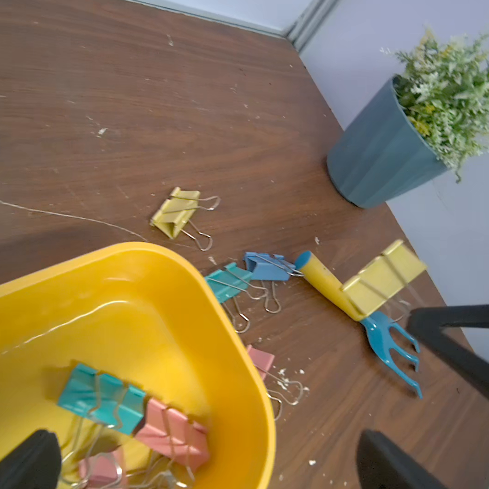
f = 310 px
Query: If the picture were reflected across its vertical centre line, is the pink clip located at x=263, y=358 then to the right or left of the teal clip located at x=97, y=396?
[a] left [b] right
Result: [a] left
Query: If someone said the yellow binder clip located at x=171, y=218 is farther from the camera than the teal clip located at x=97, y=396, would they be wrong or right?
[a] wrong [b] right
Result: [b] right
Query: Measuring x from the photo's centre, increasing to the left, is the teal clip located at x=97, y=396's horizontal error negative or positive?
[a] negative [b] positive
Result: [b] positive
Query: Which side of the pink clip located at x=263, y=358 would I tap, right or left as seen in the image, to move it farther from the yellow binder clip located at x=171, y=218?
[a] right [b] left
Result: [b] left
Query: Using a depth slice that isolates whichever of the teal clip located at x=97, y=396 and the yellow binder clip located at x=171, y=218 is nearer, would the slice exclude the yellow binder clip located at x=171, y=218?
[a] no [b] yes
Result: [b] yes
